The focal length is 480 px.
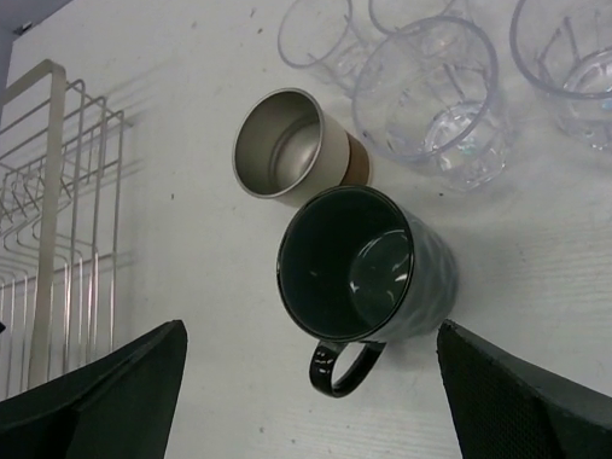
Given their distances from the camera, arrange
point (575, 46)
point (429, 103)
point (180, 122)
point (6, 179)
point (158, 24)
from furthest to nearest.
point (6, 179) → point (158, 24) → point (180, 122) → point (429, 103) → point (575, 46)

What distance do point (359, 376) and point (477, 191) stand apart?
146mm

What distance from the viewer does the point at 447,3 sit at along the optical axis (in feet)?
1.196

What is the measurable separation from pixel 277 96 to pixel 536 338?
0.230 meters

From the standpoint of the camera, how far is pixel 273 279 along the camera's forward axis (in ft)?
1.324

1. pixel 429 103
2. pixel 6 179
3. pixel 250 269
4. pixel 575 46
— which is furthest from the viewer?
pixel 6 179

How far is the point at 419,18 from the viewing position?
1.222 ft

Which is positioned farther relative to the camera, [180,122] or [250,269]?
[180,122]

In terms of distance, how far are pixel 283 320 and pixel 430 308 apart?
0.149 meters

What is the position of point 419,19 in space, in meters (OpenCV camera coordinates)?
(0.087, -0.160, 0.369)

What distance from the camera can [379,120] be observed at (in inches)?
14.66

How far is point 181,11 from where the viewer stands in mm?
565

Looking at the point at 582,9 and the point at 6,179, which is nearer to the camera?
the point at 582,9

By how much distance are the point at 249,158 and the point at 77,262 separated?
1.133ft

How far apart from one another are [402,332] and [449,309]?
4.9 cm

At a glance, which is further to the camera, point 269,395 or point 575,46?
point 269,395

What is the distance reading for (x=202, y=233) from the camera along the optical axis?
1.527ft

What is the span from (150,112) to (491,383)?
536 mm

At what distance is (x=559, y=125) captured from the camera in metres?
0.285

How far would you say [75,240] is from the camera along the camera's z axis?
1.944 feet

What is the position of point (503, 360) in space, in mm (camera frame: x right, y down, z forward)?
(44, 29, 103)

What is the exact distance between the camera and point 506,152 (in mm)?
313

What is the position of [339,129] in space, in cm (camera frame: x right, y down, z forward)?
(2.3, -6.6, 32.2)
